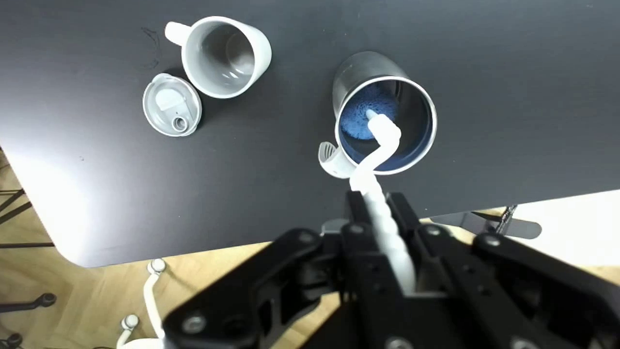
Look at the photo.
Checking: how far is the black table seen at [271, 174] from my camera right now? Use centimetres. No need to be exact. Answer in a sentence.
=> Looking through the camera, the black table seen at [271, 174] is about 58cm away.
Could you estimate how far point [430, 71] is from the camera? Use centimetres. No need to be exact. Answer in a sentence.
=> The picture puts point [430, 71] at a depth of 50cm.
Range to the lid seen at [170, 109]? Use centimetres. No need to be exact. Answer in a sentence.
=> The lid seen at [170, 109] lies at roughly 53cm from the camera.
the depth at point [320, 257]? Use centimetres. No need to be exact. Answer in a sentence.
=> Point [320, 257] sits 12cm from the camera.
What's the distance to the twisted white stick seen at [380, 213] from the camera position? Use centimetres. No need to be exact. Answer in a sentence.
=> From the viewpoint of this photo, the twisted white stick seen at [380, 213] is 15cm away.
